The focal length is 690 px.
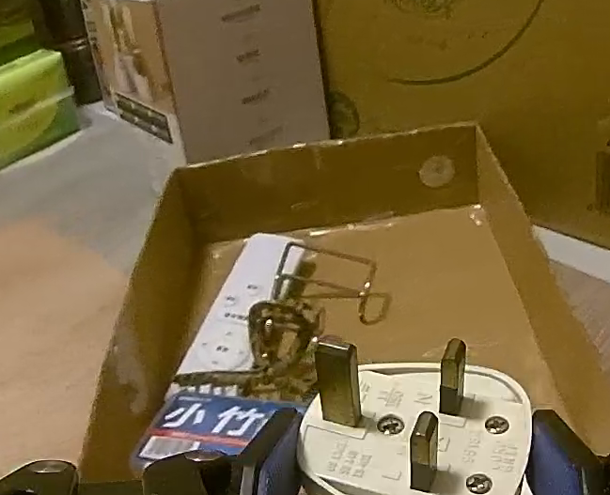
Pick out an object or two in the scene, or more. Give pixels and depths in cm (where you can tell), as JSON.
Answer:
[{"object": "tray", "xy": [503, 208]}, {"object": "white three-pin plug", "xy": [414, 467], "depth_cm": 11.7}, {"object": "blue packet", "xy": [216, 425], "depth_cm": 30.9}]

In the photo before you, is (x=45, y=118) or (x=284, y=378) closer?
(x=284, y=378)

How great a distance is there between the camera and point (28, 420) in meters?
0.382

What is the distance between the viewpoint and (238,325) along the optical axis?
1.302 ft

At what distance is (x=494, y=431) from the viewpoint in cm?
12.8

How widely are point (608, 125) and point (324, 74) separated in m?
0.248

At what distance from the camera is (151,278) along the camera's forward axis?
1.286ft

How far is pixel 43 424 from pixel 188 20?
278 millimetres

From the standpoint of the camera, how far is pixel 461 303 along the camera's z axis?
40.2 centimetres

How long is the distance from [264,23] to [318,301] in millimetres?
215

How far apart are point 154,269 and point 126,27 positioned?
7.92 inches

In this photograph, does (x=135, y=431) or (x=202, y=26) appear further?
(x=202, y=26)

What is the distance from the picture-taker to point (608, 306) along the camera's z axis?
379mm

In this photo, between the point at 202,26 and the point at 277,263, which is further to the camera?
the point at 202,26

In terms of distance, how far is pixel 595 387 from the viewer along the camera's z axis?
0.263 meters

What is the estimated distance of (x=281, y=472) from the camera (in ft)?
0.376

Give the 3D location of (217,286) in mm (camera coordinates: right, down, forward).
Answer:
(-57, 26, 459)

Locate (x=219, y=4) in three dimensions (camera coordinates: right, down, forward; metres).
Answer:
(-0.064, -0.170, 0.475)
